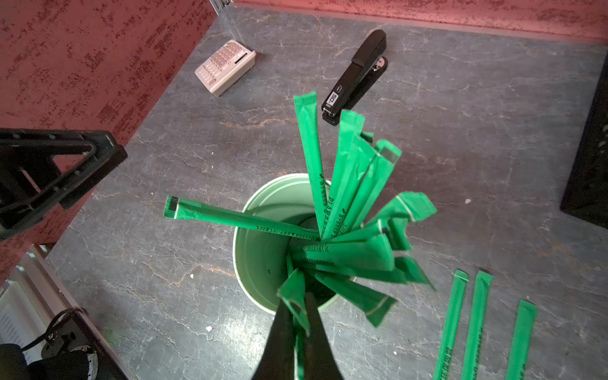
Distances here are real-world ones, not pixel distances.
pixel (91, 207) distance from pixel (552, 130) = 81.1 cm
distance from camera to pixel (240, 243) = 18.6 cm
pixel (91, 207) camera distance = 45.5 cm
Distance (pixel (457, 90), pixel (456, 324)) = 31.3 cm
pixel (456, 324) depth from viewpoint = 24.5 cm
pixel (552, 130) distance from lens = 28.7 cm
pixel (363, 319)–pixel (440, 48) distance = 42.6 cm
